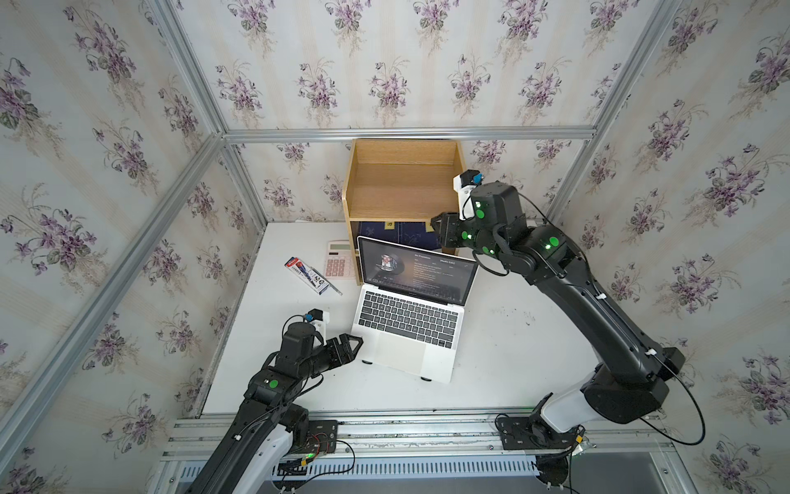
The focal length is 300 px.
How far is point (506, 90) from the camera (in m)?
0.900
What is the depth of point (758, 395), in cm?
57.8
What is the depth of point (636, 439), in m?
0.748
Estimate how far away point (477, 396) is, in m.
0.846
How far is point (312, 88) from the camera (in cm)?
88.5
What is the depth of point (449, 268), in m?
0.733
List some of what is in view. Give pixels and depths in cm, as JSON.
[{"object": "aluminium base rail", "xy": [449, 445], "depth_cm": 73.9}]
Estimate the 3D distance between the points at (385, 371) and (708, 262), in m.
0.811
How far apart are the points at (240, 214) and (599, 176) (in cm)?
126.1
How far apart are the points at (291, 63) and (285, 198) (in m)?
0.497
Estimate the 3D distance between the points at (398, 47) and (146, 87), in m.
0.616
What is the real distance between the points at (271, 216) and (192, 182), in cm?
45.3
